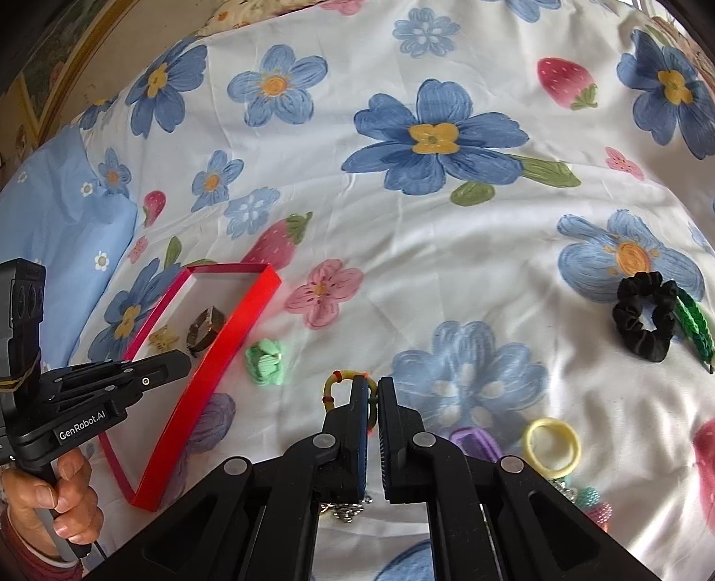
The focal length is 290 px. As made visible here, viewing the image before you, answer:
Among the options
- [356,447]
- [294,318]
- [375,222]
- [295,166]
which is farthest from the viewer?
[295,166]

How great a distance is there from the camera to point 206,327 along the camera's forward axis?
275 millimetres

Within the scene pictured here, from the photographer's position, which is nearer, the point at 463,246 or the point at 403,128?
the point at 463,246

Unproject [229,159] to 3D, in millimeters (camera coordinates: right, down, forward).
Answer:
(-250, -257, 479)

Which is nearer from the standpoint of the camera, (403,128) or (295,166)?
(403,128)

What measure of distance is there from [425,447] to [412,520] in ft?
0.30

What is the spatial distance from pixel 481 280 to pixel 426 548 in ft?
0.61

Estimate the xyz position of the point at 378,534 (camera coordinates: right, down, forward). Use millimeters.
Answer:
(10, 131, 114)

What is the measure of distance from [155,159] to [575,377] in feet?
2.58

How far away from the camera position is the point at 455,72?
1.133 feet

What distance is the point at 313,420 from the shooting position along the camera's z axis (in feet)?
0.59

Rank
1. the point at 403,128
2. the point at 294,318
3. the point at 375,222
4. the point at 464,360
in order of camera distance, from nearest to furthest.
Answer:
the point at 464,360
the point at 294,318
the point at 375,222
the point at 403,128

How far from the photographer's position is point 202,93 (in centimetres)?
38.7

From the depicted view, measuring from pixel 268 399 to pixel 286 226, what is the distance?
0.768ft

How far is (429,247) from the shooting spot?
0.813ft

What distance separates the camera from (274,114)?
417 mm

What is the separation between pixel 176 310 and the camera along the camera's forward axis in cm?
35.4

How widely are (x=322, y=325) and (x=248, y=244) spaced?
0.740 feet

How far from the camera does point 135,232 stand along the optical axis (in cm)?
58.9

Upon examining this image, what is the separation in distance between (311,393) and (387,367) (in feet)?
0.19

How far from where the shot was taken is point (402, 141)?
0.40 metres

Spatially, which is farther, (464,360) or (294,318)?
(294,318)

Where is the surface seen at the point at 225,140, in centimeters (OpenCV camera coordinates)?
(-25.4, -29.1, 45.6)
